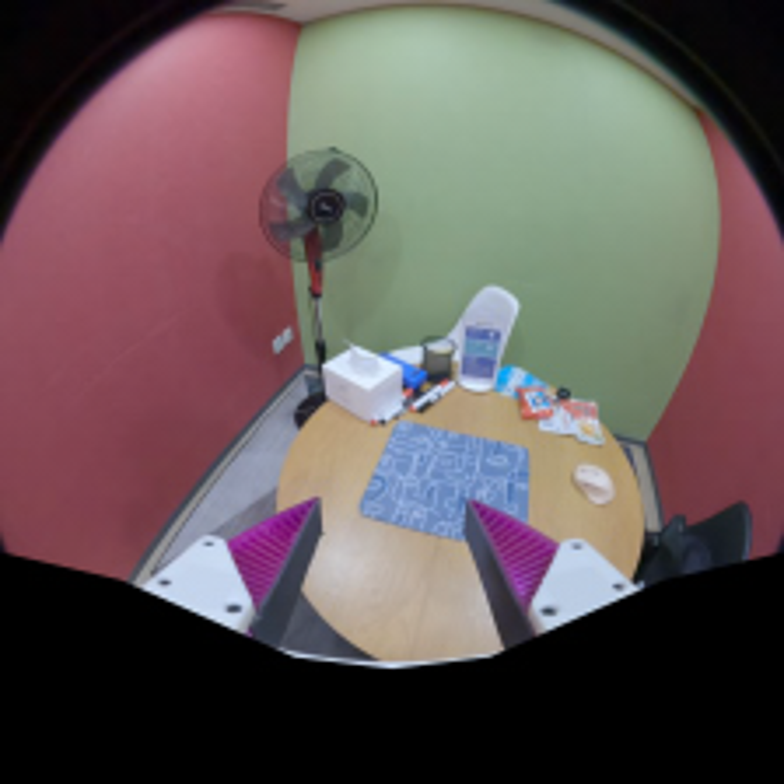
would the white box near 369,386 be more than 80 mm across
yes
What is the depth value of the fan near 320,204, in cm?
87.6
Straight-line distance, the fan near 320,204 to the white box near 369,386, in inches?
27.3
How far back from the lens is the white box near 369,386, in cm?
63.4
